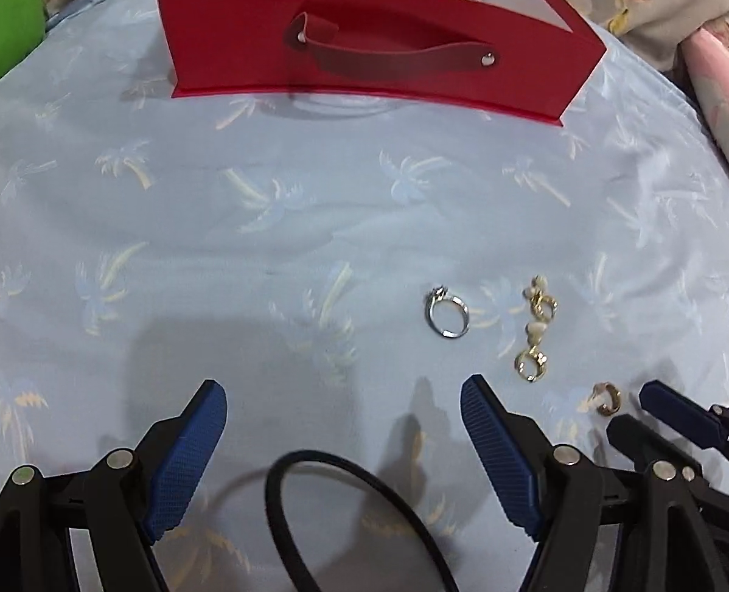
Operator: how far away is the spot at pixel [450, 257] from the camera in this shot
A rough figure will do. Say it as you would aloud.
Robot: One hundred eighty-five millimetres.
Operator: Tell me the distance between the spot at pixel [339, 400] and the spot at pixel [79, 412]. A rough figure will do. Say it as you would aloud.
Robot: One hundred thirteen millimetres.
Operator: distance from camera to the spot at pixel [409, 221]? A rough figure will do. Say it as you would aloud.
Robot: One hundred ninety-three millimetres.
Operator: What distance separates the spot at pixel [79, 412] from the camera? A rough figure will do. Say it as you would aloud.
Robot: One hundred nineteen millimetres.
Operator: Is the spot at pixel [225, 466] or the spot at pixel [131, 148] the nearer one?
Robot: The spot at pixel [225, 466].
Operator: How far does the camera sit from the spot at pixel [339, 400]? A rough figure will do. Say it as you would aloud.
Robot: One hundred forty-four millimetres.
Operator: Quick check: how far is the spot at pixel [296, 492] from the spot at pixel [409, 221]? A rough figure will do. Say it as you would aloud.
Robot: One hundred forty millimetres.
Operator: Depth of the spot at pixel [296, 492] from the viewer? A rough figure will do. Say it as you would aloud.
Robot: One hundred twenty-four millimetres.
